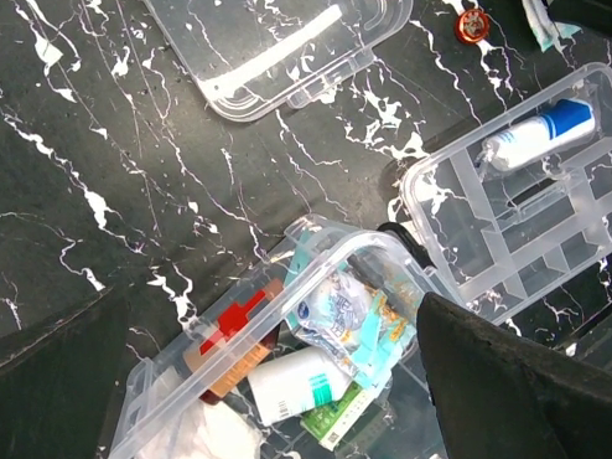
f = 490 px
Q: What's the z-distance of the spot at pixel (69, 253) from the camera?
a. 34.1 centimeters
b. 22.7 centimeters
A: a
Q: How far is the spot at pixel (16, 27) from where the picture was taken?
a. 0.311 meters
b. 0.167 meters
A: a
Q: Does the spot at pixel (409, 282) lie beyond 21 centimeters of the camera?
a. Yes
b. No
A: a
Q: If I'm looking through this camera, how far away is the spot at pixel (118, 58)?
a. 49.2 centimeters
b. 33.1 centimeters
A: b
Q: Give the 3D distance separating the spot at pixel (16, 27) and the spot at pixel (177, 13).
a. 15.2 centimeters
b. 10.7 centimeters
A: b
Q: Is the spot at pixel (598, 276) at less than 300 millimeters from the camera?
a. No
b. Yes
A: a
